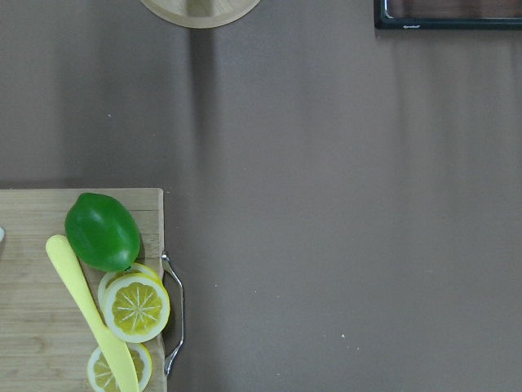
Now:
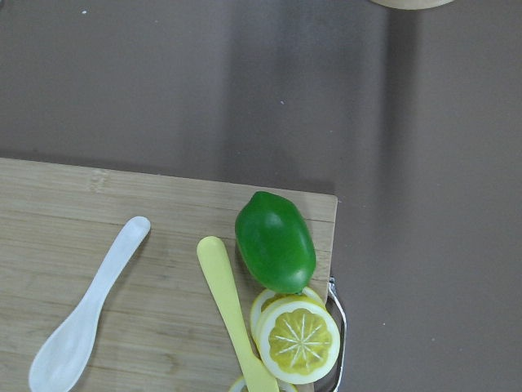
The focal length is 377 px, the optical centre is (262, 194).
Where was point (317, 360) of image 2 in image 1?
[153, 321]
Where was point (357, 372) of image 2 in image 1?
[198, 327]
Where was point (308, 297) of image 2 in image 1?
[142, 273]
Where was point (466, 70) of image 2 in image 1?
[255, 74]
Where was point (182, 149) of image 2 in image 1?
[27, 164]
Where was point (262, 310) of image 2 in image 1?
[105, 289]
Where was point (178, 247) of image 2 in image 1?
[31, 247]
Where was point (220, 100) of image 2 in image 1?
[55, 118]
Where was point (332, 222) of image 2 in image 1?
[157, 210]
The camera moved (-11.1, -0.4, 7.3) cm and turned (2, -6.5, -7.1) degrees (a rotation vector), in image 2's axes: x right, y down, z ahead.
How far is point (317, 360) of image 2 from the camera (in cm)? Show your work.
Match in image 1: (153, 321)
Lens distortion: small
With the camera's turn undone = (153, 321) rotated by (-2, 6.5, 7.1) degrees = (182, 320)
Disparity in x = 182 - 317 = -135 px
Pixels from centre = 182 - 262 = -80 px
Depth = (focal length * move right - pixels from centre * move ahead) / disparity = (377 * (-11.1) - (-80) * 7.3) / (-135) = (-4184.7 - (-584)) / (-135) = -3600.7 / (-135) = 26.7 cm
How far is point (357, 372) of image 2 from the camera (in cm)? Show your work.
Match in image 1: (198, 327)
Lens distortion: small
With the camera's turn undone = (198, 327) rotated by (-2, 6.5, 7.1) degrees = (224, 333)
Disparity in x = 224 - 357 = -133 px
Pixels from centre = 224 - 262 = -38 px
Depth = (focal length * move right - pixels from centre * move ahead) / disparity = (377 * (-11.1) - (-38) * 7.3) / (-133) = (-4184.7 - (-277.4)) / (-133) = -3907.3 / (-133) = 29.4 cm
